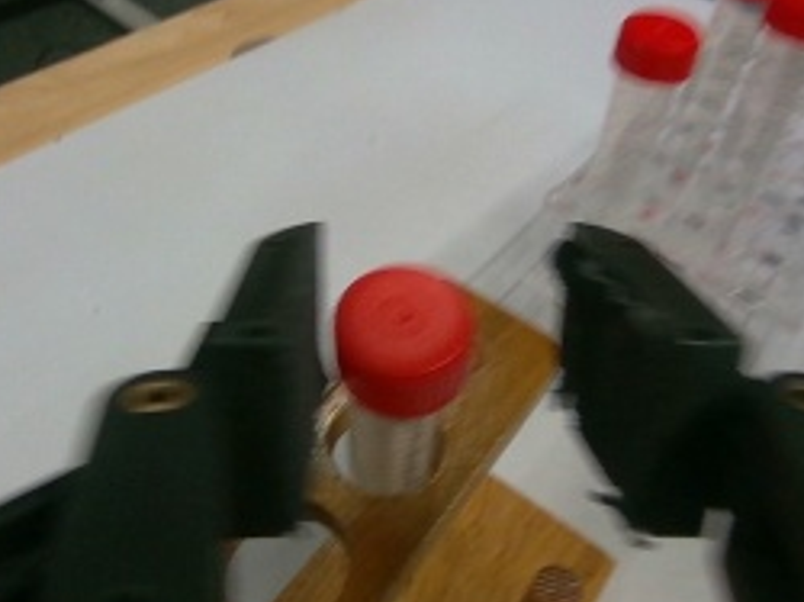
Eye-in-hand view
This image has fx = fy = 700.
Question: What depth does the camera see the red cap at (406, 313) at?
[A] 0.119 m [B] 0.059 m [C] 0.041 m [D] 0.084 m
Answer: [D]

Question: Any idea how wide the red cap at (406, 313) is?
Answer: 0.016 m

